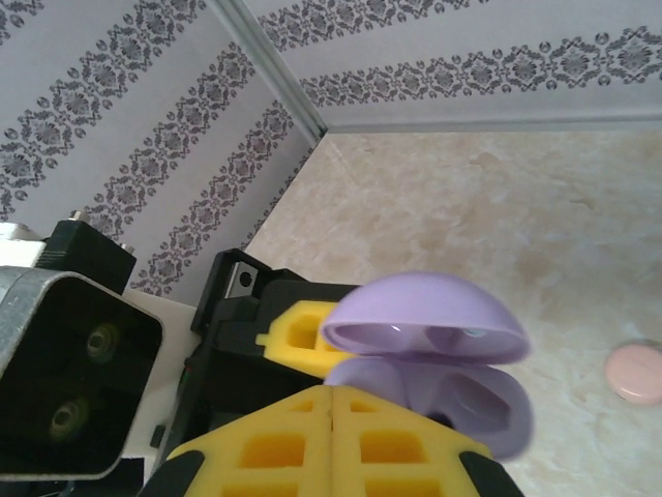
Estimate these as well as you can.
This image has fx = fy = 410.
### What distance is the round pink case at (633, 373) from the camera at?
0.33 metres.

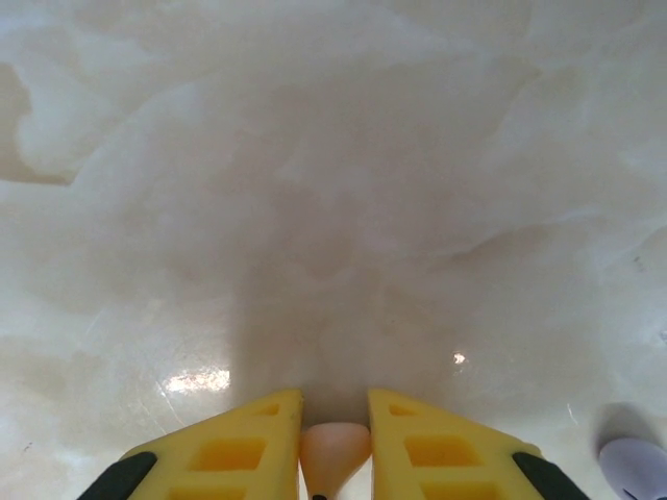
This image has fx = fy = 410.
### What distance is the pale pink earbud at (335, 450) from the camera at?
0.09 metres.

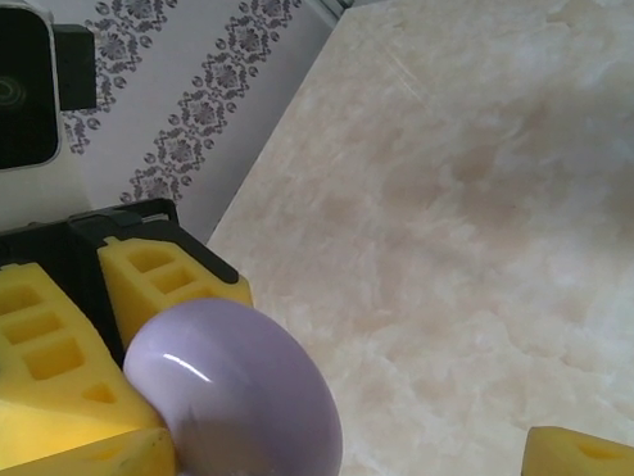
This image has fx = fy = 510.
### What distance is the case at (239, 417) from the camera at?
0.09 metres.

